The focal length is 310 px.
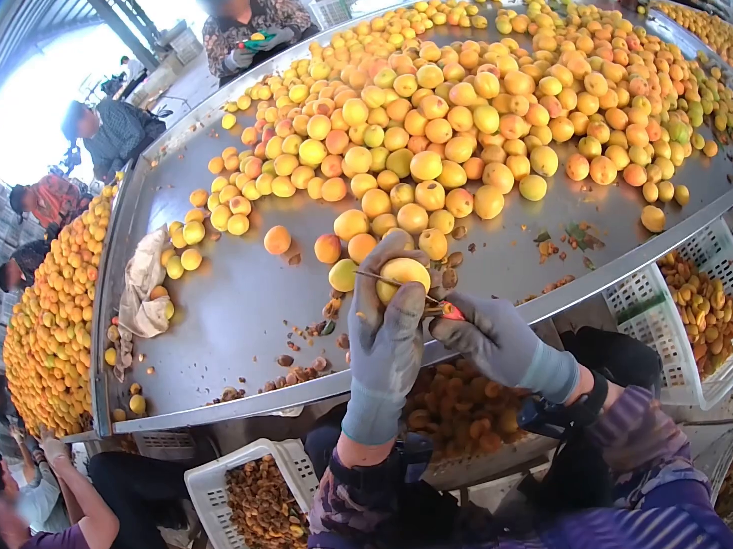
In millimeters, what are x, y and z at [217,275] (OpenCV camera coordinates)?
(-300, 1, 568)

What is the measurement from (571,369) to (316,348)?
0.334m

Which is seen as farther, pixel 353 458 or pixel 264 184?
pixel 264 184

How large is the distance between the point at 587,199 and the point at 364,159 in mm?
360

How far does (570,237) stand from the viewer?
0.365 m

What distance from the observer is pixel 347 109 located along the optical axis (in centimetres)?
45.7

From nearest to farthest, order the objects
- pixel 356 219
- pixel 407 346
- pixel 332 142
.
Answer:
pixel 407 346 → pixel 356 219 → pixel 332 142

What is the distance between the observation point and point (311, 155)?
52.0 centimetres

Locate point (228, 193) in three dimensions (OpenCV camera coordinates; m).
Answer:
(-0.299, -0.173, 0.597)

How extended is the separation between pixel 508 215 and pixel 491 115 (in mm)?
164

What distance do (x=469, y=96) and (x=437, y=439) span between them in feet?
2.158

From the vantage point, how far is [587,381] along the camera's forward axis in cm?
21.4

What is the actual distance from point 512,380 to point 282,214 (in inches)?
19.90

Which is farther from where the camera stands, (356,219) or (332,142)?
(332,142)

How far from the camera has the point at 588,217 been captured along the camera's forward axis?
364 millimetres

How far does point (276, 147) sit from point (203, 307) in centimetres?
35.2

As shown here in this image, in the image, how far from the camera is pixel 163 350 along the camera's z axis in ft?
1.821

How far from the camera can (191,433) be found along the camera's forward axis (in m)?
0.880

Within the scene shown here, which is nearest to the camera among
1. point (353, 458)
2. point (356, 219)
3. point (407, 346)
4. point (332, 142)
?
point (407, 346)

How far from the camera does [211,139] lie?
80.8 cm

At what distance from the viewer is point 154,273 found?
588 millimetres

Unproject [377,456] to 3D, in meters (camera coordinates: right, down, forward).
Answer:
(0.008, 0.169, 0.249)
